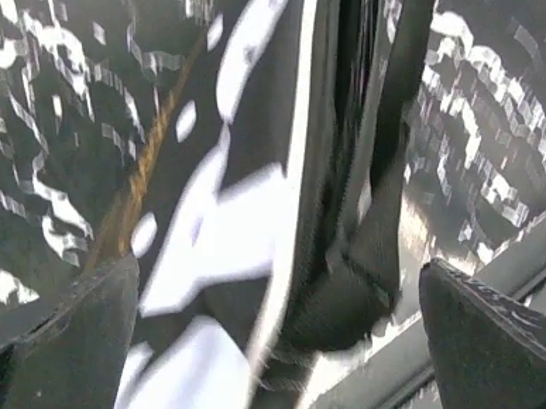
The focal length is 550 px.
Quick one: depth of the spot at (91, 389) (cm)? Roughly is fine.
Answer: Somewhere near 11cm.
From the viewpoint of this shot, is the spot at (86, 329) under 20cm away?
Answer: yes
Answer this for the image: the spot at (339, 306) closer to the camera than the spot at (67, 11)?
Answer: yes
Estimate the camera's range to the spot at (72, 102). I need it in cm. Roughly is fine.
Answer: 37cm or so.
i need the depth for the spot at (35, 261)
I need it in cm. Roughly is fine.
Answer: 35cm, roughly.
